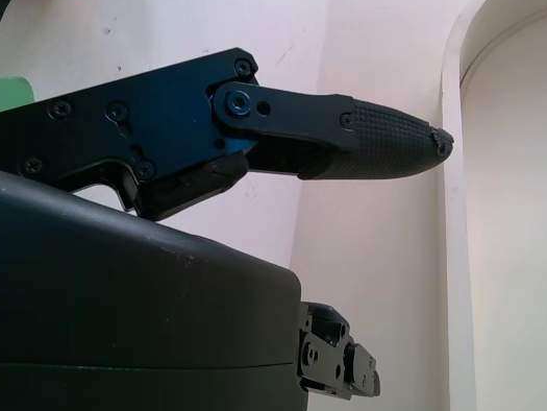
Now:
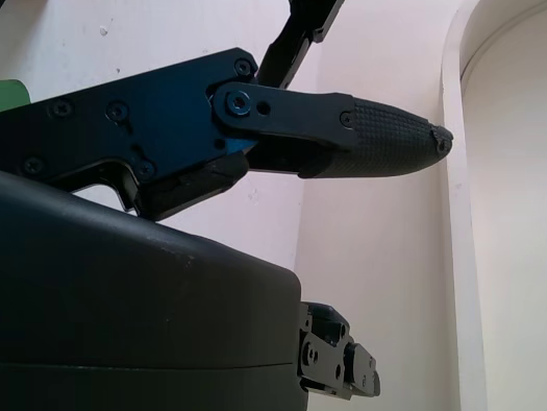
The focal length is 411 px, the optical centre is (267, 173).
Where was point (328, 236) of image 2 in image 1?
[325, 236]
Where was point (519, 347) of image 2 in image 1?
[511, 351]
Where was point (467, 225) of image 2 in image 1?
[462, 229]
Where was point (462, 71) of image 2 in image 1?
[462, 76]
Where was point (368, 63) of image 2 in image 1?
[369, 65]
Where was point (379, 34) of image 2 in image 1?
[381, 38]
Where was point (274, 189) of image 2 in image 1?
[272, 189]
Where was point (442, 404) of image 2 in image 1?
[433, 405]
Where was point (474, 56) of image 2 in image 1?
[474, 62]
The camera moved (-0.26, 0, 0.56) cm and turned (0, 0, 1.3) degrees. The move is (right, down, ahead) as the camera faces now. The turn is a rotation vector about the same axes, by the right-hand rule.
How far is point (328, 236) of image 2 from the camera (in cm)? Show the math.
In image 1: (325, 236)
Lens distortion: small
With the camera's turn undone = (325, 236) rotated by (0, 0, -1.3) degrees = (326, 235)
Disparity in x = 326 - 328 = -2 px, too small to triangulate
Depth ~ 69.5 cm
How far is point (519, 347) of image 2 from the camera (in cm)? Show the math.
In image 1: (511, 351)
Lens distortion: small
With the camera's turn undone = (511, 351) rotated by (0, 0, -1.3) degrees = (515, 345)
Disparity in x = 515 - 519 = -4 px, too small to triangulate
Depth ~ 60.4 cm
